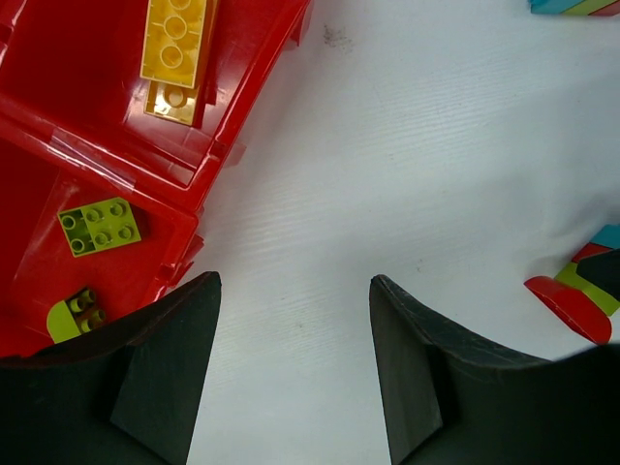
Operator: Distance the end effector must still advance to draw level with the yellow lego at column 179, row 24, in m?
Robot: 0.149
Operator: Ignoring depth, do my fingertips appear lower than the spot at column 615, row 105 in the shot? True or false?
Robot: True.
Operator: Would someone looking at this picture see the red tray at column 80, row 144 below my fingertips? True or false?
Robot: False.
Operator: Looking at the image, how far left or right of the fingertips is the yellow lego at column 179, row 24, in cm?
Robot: left 6.8
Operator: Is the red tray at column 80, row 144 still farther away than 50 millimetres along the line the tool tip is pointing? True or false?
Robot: True.
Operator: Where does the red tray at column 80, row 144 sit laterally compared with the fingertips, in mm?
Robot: left 106
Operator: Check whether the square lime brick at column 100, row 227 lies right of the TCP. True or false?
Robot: False.
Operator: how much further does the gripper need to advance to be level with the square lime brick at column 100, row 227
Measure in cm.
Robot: 8.1
